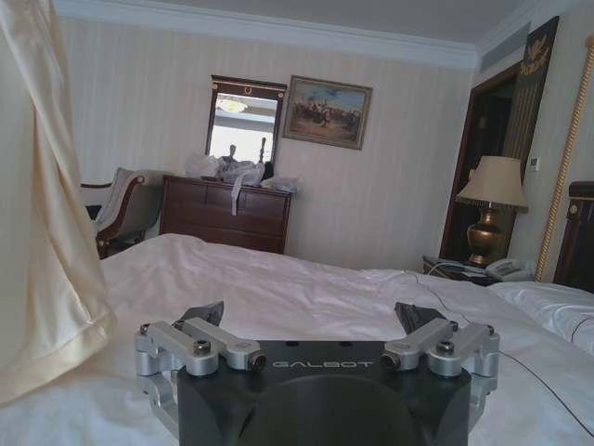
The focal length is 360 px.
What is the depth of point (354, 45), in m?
3.560
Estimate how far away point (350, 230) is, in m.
3.776
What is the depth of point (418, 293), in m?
1.275
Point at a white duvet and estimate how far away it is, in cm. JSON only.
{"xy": [277, 296], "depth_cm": 119.3}
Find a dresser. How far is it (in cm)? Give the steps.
Pixel: (197, 204)
Edge pixels: (162, 205), (287, 222)
Size in the image = √((287 - 162)² + (222 - 205)²) = 126 px
True size ≈ 115.2 cm
Distance = focal length × true size / size in the image = 360 × 115.2 / 126 = 329.1 cm
